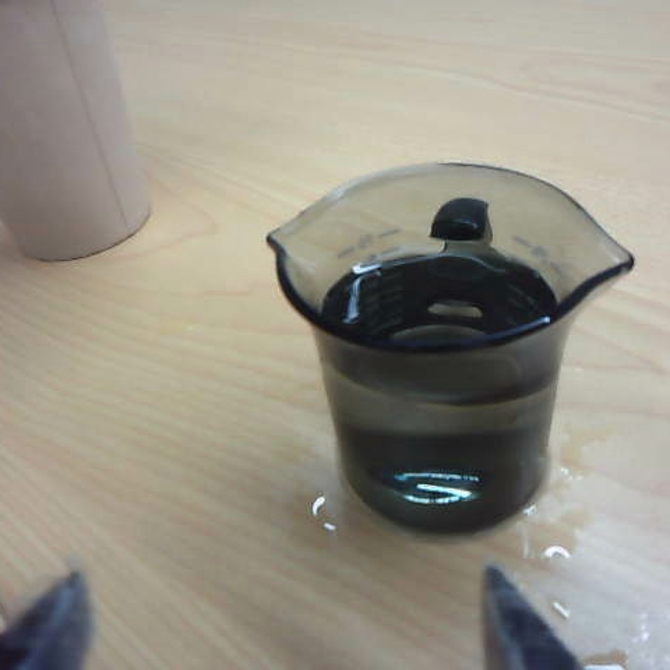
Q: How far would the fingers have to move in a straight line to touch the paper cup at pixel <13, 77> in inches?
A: 6.8in.
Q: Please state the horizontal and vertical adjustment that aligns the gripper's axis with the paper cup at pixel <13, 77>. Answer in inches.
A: 3.7in to the left; 1.9in up.
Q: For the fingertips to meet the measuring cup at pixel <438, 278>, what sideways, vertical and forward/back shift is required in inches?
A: 1.1in to the right; 0.7in up; 2.6in forward.
